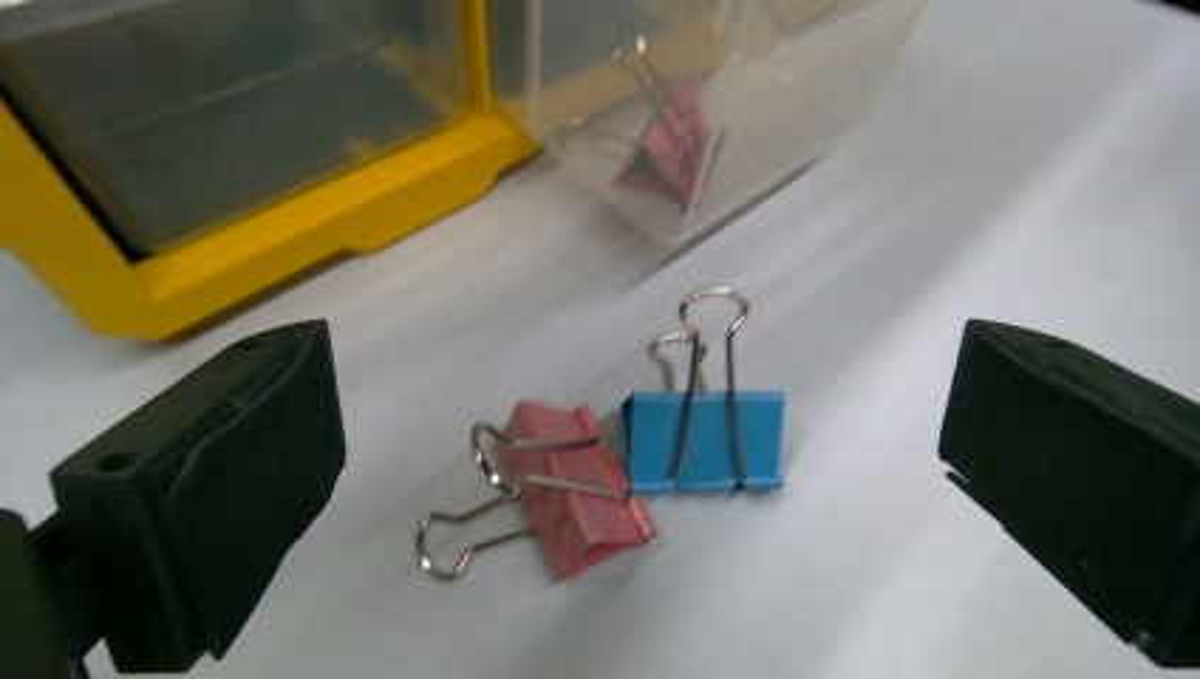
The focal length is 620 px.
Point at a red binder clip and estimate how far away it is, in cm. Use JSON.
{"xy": [567, 485], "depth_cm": 14.8}
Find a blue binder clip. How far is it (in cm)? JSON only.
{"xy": [703, 434], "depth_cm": 16.3}
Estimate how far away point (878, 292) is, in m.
0.22
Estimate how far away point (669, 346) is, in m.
0.20
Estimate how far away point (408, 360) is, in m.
0.18
